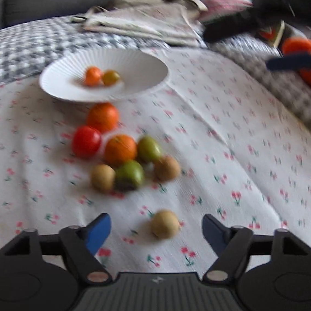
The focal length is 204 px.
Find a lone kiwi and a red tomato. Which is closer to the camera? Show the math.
Lone kiwi: at (165, 224), depth ≈ 17.3 cm
Red tomato: at (86, 141), depth ≈ 21.8 cm
Comparison: 17.3 < 21.8
Answer: lone kiwi
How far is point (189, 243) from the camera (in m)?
0.181
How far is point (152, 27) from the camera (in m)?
0.482
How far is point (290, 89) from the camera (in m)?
0.348
